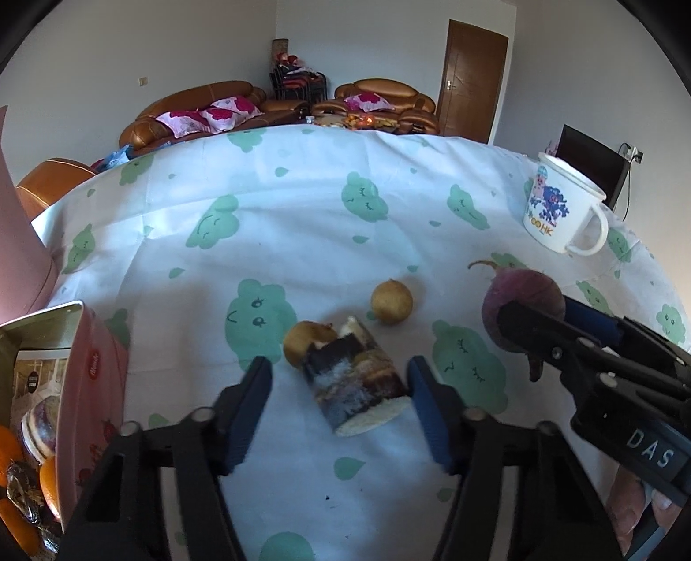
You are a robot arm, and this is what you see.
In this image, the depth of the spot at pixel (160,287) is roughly 16.6 centimeters.
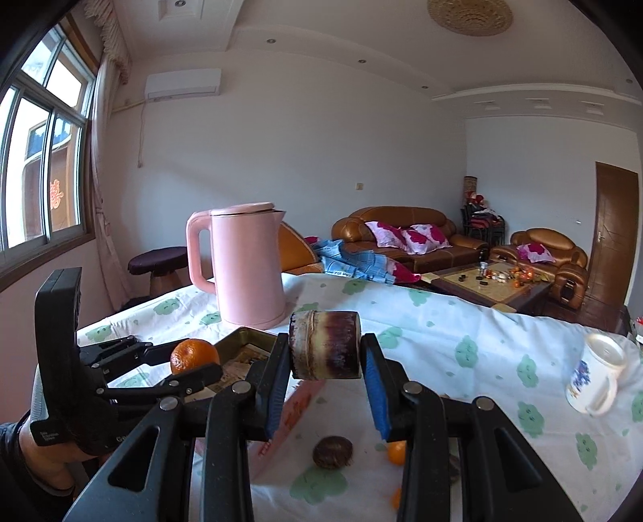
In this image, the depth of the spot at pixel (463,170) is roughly 375.9 centimeters.
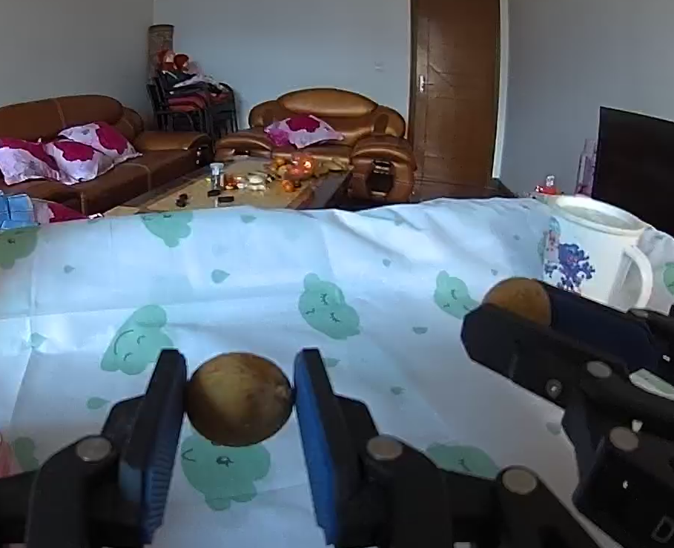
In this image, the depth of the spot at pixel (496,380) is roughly 28.8 centimeters.
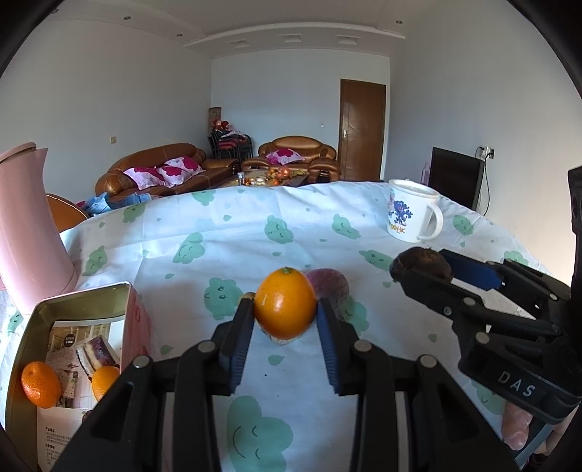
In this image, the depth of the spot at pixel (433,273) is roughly 12.0 centimeters.
